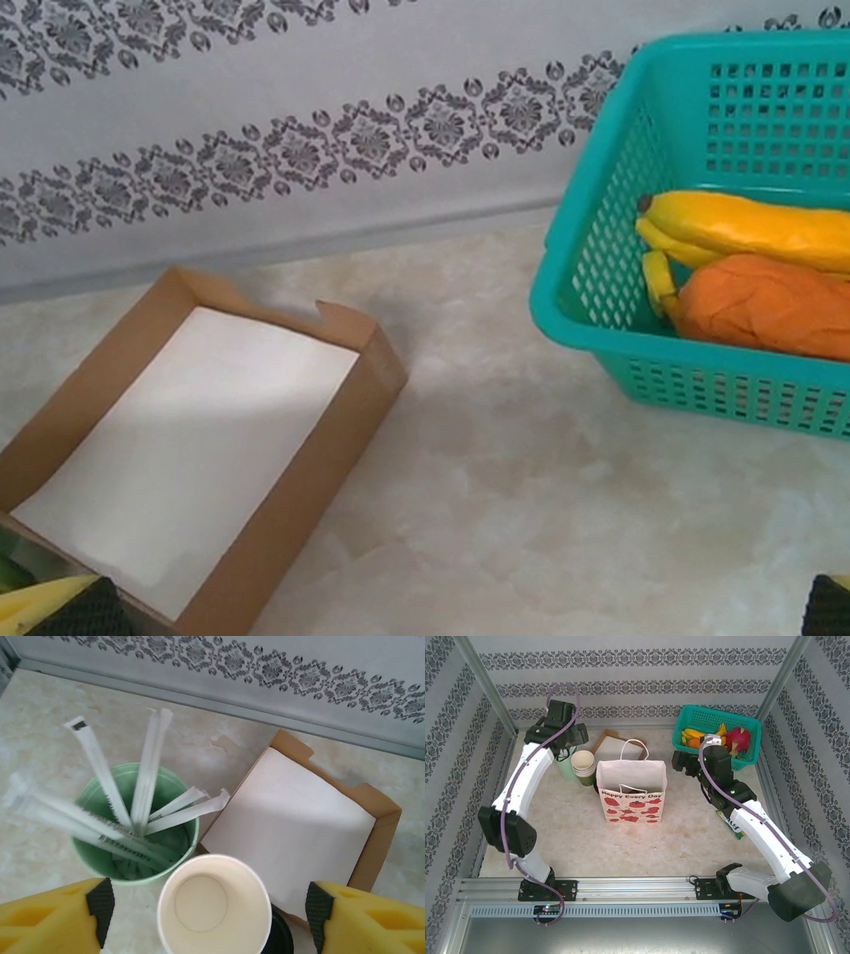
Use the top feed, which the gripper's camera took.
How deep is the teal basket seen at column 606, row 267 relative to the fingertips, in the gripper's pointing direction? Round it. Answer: 32 cm.
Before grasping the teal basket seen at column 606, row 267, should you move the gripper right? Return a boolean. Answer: True
